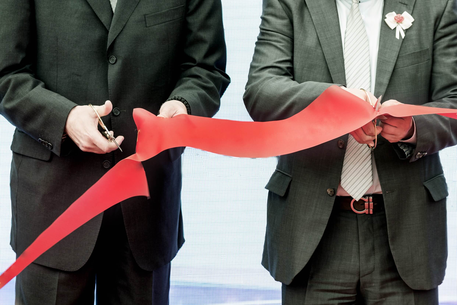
Operator: Estimate how far from the lens the breast pocket located at (164, 16) is.
Robot: approximately 1.68 meters
Operator: Judging by the image, how wide do you think the black leather belt is?
Robot: approximately 0.04 meters
Operator: Is the white ribbon bow on lapel more than 0.04 meters wide, edge to edge?
Robot: yes
Operator: The breast pocket located at (164, 16) — real length?
Robot: approximately 0.10 meters
Operator: How far is the black leather belt from me, looking through this camera?
Robot: approximately 1.63 meters
